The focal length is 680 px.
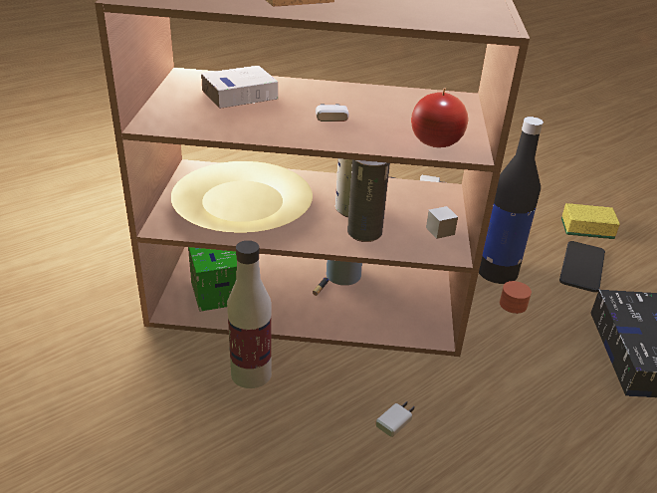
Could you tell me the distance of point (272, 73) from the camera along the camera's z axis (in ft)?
6.669

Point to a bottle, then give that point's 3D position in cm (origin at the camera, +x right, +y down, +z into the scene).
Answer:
(249, 321), at (-10.7, 10.1, 91.8)

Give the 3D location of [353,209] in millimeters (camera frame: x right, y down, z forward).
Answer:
(37, -53, 983)

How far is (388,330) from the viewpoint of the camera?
3.594 feet

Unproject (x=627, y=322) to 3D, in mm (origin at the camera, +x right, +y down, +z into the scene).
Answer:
(476, 120, 1070)

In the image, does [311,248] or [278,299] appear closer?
[311,248]

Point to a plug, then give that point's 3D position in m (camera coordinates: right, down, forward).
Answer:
[394, 419], at (0.092, 0.240, 0.932)

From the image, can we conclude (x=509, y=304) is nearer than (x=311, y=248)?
No

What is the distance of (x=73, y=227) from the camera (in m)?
1.315

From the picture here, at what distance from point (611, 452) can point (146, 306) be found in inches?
28.16

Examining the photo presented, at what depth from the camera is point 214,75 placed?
100.8 cm

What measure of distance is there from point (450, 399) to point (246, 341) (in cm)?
31.2

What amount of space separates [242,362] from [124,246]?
0.433 metres

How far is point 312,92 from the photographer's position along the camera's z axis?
104.7 cm

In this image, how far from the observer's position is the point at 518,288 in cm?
116.4

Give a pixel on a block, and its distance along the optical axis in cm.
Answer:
[441, 222], 101.0 cm

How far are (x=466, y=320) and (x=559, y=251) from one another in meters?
0.402

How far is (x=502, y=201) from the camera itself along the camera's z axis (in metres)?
1.145

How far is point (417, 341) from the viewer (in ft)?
3.533
